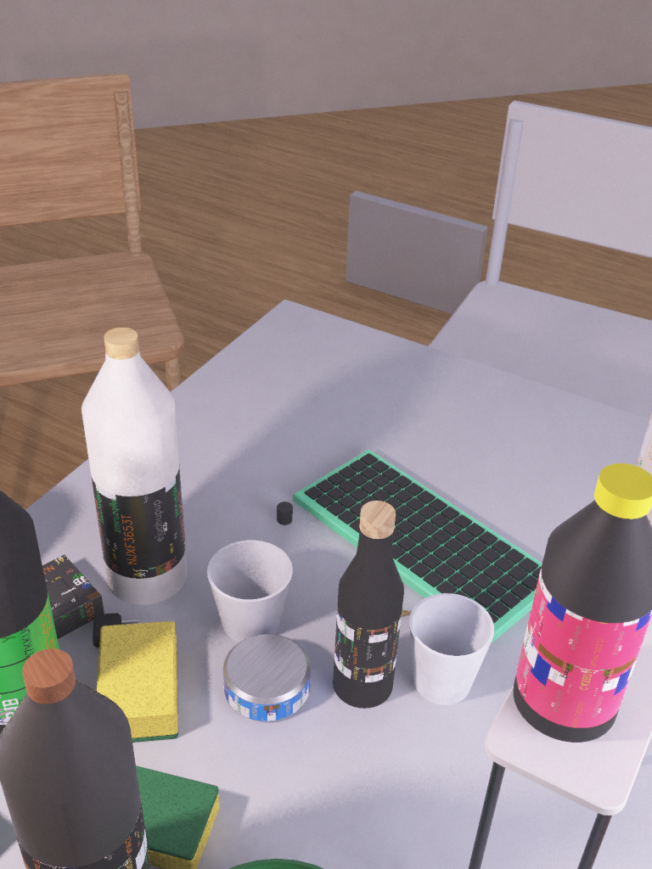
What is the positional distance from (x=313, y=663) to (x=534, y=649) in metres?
0.453

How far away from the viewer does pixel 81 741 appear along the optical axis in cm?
62.7

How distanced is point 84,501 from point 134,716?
13.91 inches

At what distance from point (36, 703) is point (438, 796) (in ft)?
1.414

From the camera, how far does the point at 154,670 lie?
3.108 feet

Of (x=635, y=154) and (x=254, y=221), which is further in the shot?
(x=254, y=221)

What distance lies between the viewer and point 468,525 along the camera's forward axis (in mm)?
1160

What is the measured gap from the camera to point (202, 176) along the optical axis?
364.8 centimetres

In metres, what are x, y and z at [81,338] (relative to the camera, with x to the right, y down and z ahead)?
(-0.475, -0.187, 1.934)

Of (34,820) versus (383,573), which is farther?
(383,573)

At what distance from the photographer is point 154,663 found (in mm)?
954

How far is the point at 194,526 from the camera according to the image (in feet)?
3.817

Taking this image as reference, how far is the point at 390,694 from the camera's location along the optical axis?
982 mm

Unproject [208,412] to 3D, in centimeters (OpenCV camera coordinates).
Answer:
(-15.8, -2.9, 133.7)

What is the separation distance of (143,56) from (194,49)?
0.655 feet

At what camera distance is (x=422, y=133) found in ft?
13.266

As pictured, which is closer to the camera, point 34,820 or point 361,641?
point 34,820

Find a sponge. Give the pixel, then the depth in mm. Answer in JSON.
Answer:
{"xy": [142, 676], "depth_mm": 941}

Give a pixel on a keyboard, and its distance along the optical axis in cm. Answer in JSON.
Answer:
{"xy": [428, 538], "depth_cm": 113.6}
